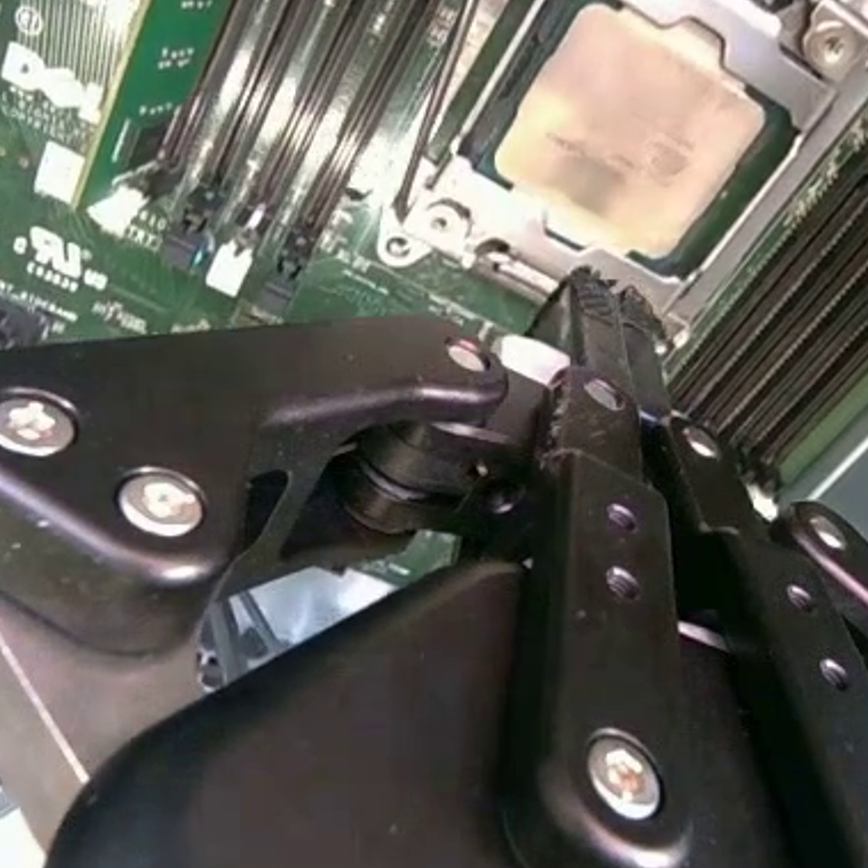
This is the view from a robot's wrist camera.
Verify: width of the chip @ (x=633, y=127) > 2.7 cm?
Yes.
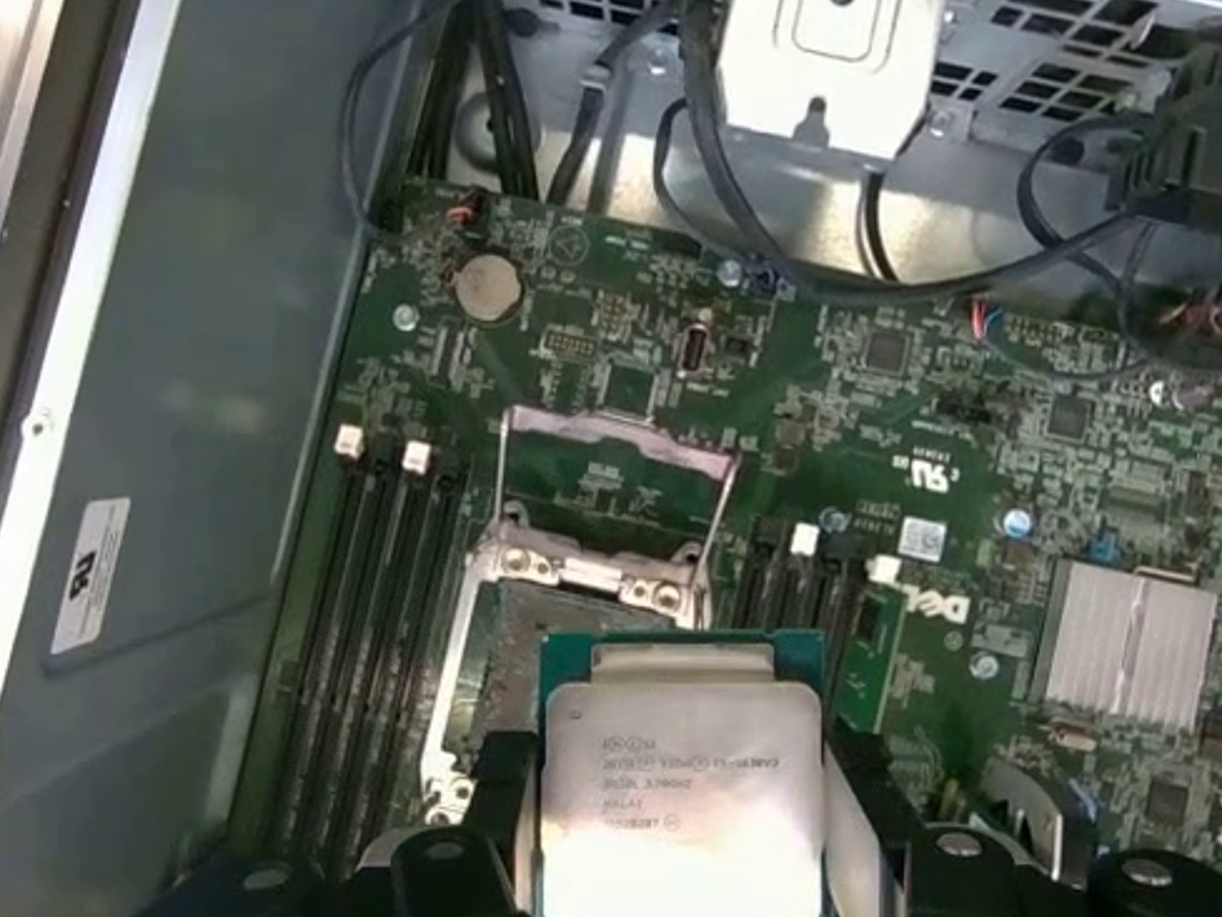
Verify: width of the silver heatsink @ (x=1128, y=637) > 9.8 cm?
No.
